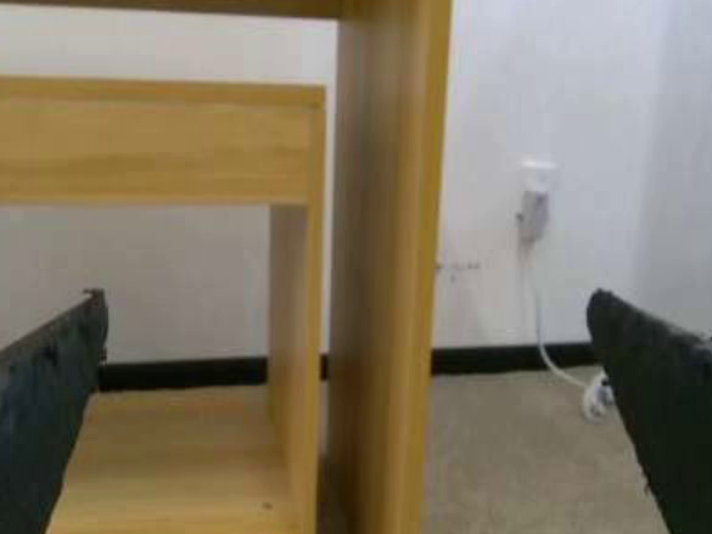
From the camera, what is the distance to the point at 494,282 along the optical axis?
1.452 meters

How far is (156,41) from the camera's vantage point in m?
1.153

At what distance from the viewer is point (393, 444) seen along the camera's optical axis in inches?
26.81

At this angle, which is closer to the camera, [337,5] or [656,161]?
[337,5]

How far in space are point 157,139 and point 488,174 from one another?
3.144 feet

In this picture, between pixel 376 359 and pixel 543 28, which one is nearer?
pixel 376 359

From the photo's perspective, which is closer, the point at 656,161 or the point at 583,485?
the point at 583,485

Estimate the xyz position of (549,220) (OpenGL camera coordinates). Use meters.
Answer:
(0.454, 0.080, -1.455)

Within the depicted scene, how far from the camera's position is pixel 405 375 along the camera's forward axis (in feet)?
2.112

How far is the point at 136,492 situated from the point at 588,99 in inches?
45.89

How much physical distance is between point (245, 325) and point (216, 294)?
82 millimetres

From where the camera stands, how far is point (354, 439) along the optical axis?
32.89 inches

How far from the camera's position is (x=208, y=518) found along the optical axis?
72.0 centimetres

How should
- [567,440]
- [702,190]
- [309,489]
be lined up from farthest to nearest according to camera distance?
[702,190]
[567,440]
[309,489]

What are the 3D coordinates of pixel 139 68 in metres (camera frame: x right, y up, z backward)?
(-0.427, 0.293, -1.149)

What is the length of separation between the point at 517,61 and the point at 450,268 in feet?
1.216

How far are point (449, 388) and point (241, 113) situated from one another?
35.50 inches

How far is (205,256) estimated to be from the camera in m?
1.237

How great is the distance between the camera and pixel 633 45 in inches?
55.47

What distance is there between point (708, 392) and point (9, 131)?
0.606 m

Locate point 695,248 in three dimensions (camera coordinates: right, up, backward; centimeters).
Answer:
(84.1, 3.1, -155.4)

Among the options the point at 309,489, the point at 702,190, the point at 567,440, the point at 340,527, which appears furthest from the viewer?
the point at 702,190

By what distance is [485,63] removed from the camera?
1347 mm
